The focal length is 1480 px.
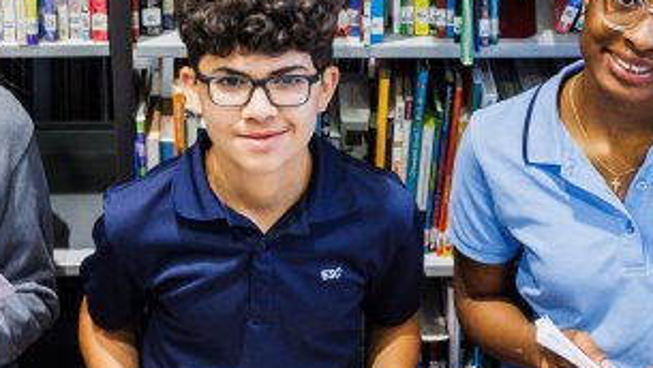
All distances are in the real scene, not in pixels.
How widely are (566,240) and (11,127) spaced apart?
87 cm

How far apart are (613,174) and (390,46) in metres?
0.53

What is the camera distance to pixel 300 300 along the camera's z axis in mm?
2120

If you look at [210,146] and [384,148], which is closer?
[210,146]

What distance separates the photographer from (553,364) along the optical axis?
205 centimetres

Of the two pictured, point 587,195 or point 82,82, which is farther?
point 82,82

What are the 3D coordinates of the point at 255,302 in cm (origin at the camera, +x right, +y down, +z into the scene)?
(-10, 17, 211)

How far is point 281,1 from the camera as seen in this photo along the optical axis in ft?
6.41

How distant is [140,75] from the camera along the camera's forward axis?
8.67 ft

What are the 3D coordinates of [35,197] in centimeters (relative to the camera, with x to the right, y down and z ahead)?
(-46, 2, 231)

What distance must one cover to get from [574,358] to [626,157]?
33 centimetres

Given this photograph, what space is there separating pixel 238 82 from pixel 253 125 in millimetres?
60

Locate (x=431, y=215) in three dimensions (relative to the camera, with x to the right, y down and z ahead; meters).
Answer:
(0.19, 0.06, 2.62)

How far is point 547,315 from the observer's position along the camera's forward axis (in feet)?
6.94

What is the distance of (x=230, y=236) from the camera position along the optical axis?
210 centimetres

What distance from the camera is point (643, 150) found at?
2.07 metres

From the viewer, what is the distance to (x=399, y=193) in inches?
85.0

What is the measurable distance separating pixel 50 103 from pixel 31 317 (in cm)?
68

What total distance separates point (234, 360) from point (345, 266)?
21 centimetres

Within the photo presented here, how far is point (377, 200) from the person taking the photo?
214 cm

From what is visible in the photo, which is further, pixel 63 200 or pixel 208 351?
pixel 63 200
